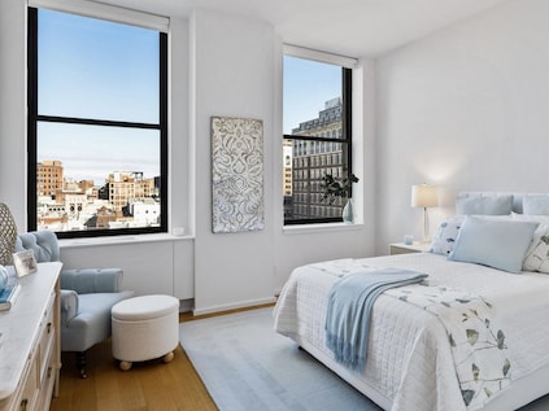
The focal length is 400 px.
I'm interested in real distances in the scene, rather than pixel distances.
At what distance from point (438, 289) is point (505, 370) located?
0.51 meters

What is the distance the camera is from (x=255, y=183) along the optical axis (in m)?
4.20

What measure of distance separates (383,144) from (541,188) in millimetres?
2153

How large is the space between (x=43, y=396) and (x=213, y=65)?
9.91 feet

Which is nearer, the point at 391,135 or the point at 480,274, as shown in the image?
the point at 480,274

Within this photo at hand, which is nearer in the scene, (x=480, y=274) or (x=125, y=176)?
(x=480, y=274)

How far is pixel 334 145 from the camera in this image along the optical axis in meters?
5.15

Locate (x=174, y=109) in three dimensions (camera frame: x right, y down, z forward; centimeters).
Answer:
(-96, -95, 414)

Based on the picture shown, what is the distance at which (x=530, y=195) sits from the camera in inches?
121

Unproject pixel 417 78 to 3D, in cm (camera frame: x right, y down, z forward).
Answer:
(164, -146, 439)

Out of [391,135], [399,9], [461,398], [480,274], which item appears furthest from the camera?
[391,135]

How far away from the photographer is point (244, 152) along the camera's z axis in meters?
4.15

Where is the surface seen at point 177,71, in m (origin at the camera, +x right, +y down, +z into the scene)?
(-0.93, -1.32, 4.12)

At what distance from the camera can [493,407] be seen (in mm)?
1882

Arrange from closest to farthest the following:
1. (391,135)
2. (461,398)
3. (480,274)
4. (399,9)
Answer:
(461,398), (480,274), (399,9), (391,135)

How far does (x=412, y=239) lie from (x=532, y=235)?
1.57 metres

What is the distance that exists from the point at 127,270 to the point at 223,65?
213cm

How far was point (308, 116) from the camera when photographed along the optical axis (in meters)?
5.04

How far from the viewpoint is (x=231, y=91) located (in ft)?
13.4

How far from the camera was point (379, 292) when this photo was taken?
2.19 metres

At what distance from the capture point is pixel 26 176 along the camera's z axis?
3736 millimetres

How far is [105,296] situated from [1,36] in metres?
2.26

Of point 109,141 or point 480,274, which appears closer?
point 480,274
